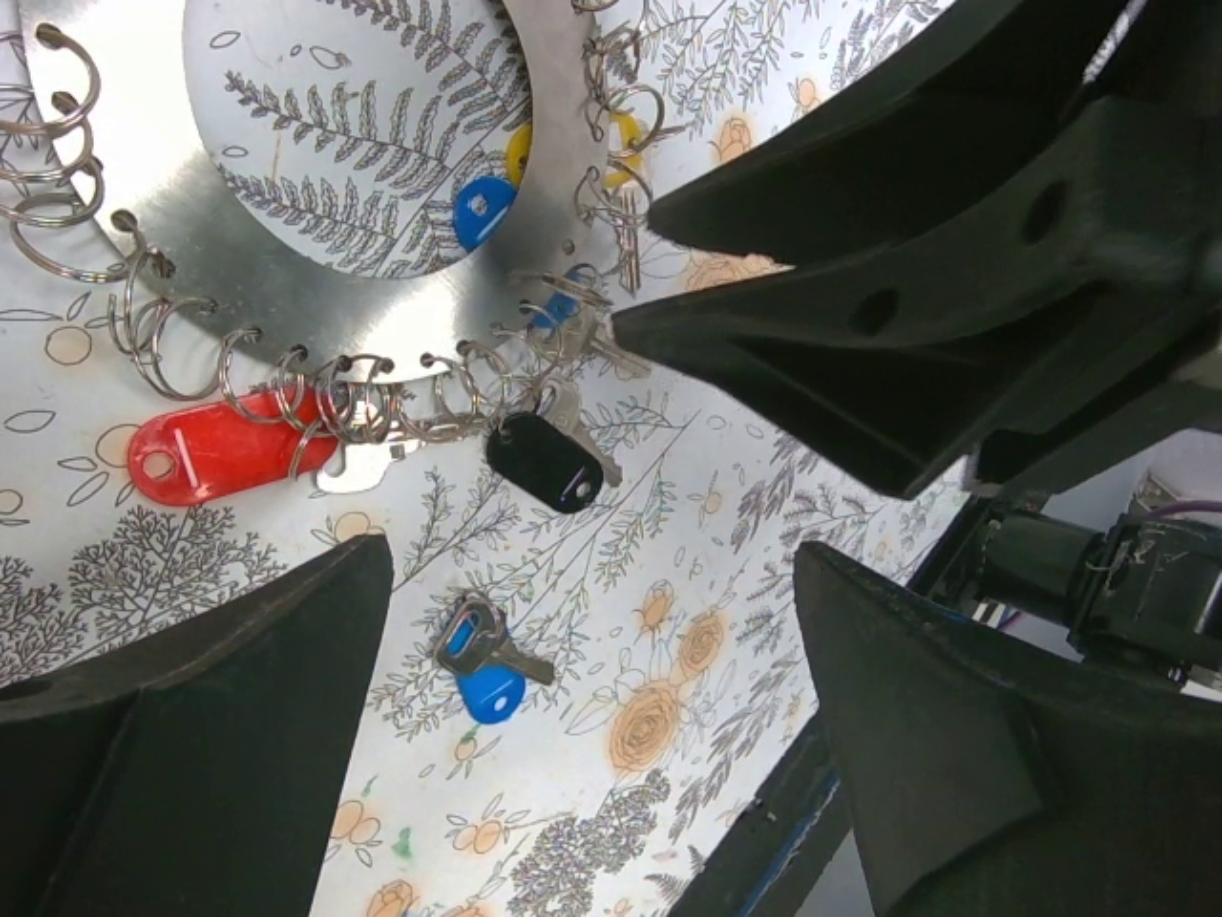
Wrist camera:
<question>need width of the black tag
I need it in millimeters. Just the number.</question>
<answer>21</answer>
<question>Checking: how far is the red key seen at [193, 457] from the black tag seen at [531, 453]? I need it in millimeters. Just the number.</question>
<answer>96</answer>
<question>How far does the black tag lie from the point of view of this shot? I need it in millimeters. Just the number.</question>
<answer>236</answer>
